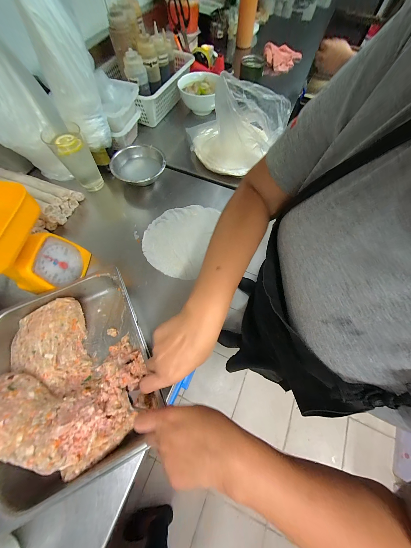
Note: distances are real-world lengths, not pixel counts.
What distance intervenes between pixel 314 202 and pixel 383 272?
9.9 cm

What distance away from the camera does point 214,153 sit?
54.8 cm

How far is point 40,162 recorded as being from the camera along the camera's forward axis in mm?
501

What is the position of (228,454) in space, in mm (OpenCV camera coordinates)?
(24, 190, 193)

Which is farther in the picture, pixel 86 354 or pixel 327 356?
pixel 86 354

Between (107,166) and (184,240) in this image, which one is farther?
(107,166)

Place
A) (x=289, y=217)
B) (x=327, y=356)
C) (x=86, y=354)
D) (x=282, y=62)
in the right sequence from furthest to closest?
(x=282, y=62) > (x=86, y=354) > (x=289, y=217) > (x=327, y=356)

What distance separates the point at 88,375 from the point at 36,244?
272mm

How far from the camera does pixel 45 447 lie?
0.25 meters

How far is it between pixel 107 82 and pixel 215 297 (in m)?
0.67

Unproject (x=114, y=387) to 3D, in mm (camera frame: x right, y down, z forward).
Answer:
(-162, 200, 324)

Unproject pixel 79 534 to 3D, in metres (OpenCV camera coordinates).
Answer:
(-0.203, 0.419, 0.295)

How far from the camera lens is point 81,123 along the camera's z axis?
440mm

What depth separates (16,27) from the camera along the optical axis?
12.70 inches

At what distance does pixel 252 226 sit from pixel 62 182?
610 millimetres

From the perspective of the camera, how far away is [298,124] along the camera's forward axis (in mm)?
212

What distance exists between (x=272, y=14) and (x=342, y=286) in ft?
7.04

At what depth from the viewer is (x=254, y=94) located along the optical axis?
0.47 metres

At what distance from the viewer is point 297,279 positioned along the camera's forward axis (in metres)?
0.22

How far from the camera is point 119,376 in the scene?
1.067ft

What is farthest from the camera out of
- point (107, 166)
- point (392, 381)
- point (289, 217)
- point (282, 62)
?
point (282, 62)

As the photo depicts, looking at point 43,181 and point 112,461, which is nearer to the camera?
point 112,461

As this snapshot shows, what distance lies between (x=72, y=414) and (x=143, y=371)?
0.373 ft
